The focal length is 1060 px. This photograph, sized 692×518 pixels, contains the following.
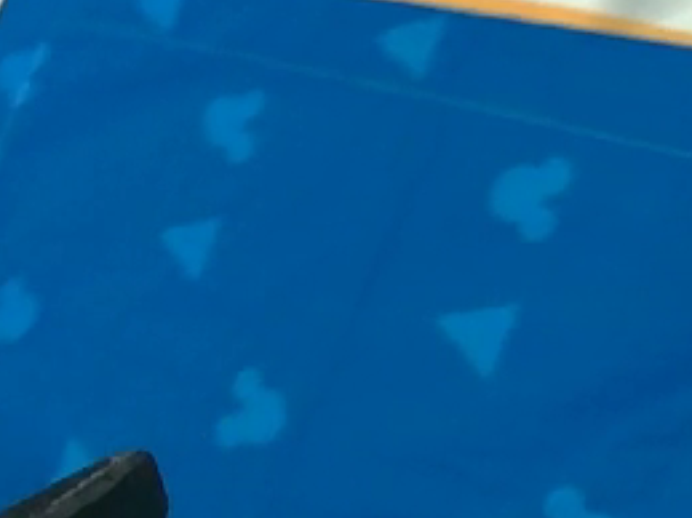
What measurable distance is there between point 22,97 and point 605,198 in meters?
0.333

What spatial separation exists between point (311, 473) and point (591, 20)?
0.221 metres

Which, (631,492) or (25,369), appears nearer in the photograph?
(631,492)

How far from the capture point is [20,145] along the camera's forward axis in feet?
1.898

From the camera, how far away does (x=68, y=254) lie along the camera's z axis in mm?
539

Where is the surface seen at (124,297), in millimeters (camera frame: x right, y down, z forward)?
(-103, 19, 513)

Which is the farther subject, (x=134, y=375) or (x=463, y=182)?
(x=134, y=375)

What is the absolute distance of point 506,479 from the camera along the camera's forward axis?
39.4 cm

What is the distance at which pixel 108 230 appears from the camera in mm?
530

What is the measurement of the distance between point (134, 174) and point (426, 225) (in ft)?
0.539

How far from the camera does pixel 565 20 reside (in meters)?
0.441

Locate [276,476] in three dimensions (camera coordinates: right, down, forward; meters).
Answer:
(-0.028, 0.092, 0.444)

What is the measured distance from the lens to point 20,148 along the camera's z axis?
0.578 meters

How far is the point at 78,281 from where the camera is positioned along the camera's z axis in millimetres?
530

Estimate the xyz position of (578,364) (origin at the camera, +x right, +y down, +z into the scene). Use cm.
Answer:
(8.9, 4.0, 39.3)

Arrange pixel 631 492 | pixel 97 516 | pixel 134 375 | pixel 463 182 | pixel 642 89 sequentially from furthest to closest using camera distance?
pixel 134 375, pixel 463 182, pixel 642 89, pixel 631 492, pixel 97 516

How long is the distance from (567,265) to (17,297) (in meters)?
0.288

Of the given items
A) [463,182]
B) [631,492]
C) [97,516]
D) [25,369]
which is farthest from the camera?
[25,369]

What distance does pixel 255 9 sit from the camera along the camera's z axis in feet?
1.722

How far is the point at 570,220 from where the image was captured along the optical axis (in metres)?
0.411

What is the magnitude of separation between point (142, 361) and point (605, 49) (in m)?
0.249

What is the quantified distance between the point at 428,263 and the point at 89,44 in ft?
0.802
